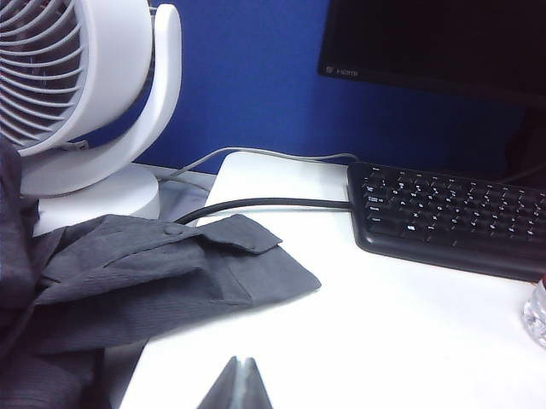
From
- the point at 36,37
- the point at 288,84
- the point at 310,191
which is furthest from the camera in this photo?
the point at 288,84

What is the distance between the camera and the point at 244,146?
0.55 meters

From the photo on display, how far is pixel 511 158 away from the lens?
484 millimetres

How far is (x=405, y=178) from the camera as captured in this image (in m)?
0.42

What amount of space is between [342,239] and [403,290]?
0.07 m

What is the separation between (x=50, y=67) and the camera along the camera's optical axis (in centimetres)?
25.0

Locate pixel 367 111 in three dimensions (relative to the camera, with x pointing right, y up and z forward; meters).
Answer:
(0.117, 0.127, 0.522)

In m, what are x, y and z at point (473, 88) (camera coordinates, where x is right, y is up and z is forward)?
(0.188, 0.115, 0.380)

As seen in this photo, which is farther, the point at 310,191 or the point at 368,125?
the point at 368,125

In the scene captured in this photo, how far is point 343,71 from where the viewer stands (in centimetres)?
37.2

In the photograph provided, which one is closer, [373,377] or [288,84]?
[373,377]

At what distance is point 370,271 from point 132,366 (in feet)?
0.62

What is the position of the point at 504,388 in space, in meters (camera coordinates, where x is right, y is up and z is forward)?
(0.135, -0.110, 0.233)

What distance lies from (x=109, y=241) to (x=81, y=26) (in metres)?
0.13

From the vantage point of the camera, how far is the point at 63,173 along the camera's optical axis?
1.069 feet

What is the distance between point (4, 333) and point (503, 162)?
59.1 centimetres

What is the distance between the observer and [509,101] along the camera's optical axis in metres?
0.39

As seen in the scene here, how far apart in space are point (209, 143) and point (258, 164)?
0.333 ft

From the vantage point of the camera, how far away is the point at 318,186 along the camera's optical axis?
45.3cm

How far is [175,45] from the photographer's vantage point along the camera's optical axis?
339 mm

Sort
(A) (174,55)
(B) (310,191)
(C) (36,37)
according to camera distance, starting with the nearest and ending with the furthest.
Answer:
(C) (36,37) < (A) (174,55) < (B) (310,191)

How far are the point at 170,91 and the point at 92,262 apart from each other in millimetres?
181
